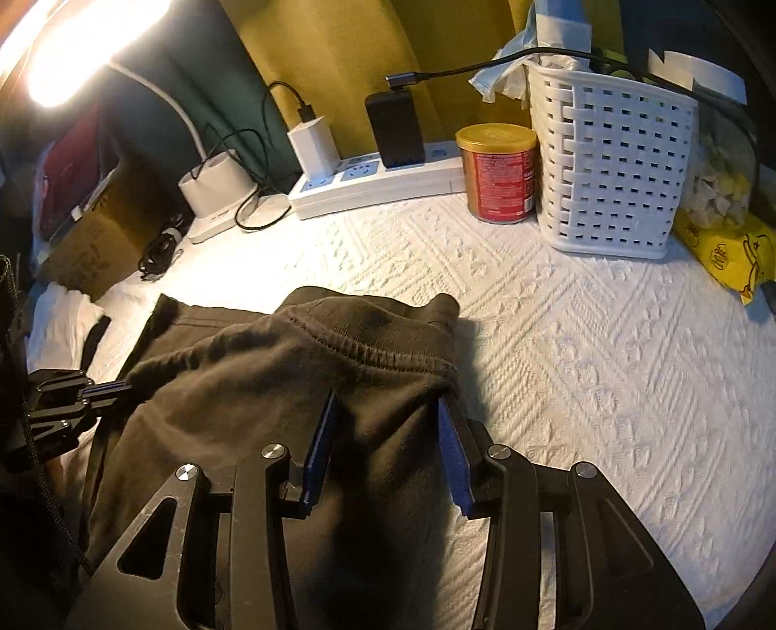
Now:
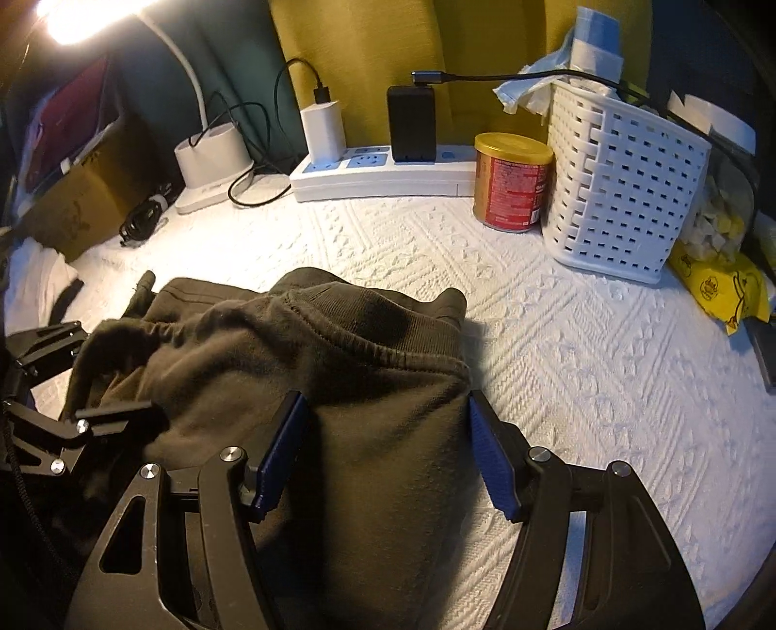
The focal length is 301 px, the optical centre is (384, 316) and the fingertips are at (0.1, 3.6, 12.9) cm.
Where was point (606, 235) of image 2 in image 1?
[599, 215]
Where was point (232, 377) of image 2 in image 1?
[243, 392]
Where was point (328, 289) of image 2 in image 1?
[323, 302]
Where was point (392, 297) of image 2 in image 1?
[385, 304]
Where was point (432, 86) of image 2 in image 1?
[409, 88]
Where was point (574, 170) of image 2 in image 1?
[554, 153]
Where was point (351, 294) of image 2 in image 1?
[343, 304]
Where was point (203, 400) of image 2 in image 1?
[219, 416]
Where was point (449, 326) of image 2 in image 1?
[438, 330]
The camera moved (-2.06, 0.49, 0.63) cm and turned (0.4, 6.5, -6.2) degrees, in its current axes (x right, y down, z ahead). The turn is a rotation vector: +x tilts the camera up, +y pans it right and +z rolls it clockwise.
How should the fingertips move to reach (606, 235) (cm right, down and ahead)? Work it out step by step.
Same point in image 1: (599, 215)
Lens distortion: too large to triangulate
Depth ≈ 14.1 cm
Right of the camera ≈ 13.5 cm
Down from the camera ≈ -5.0 cm
From the fingertips = (right, down, depth) − fingertips = (13.5, -5.0, 14.1) − (0.1, 3.6, 12.9) = (13.4, -8.6, 1.2) cm
Between the fingers? no
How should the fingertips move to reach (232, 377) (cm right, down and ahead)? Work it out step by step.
Same point in image 1: (243, 392)
Lens distortion: significant, but it mostly cancels in the depth
Corrected for the turn = (243, 392) rotated by (-0.4, -6.5, 6.2) degrees = (190, 381)
Shift in x = 190 − 232 = -42 px
Pixels from centre = 190 − 384 = -194 px
Depth = (focal length × move right − pixels from centre × move ahead) ÷ shift = (301 × (-2.06) − (-194) × 0.63) ÷ (-42) = (-620.06 − (-122.22)) ÷ (-42) = -497.84 ÷ (-42) = 11.9 cm
Right of the camera ≈ -6.7 cm
Down from the camera ≈ 2.7 cm
From the fingertips = (right, down, depth) − fingertips = (-6.7, 2.7, 11.9) − (0.1, 3.6, 12.9) = (-6.8, -0.9, -1.0) cm
Between the fingers? no
